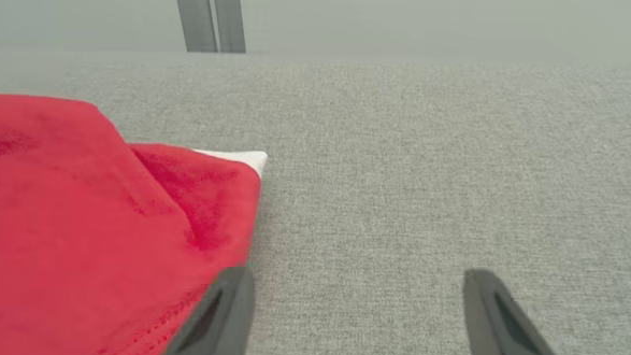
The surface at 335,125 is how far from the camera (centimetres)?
29.3

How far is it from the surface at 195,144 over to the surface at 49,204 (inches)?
3.7

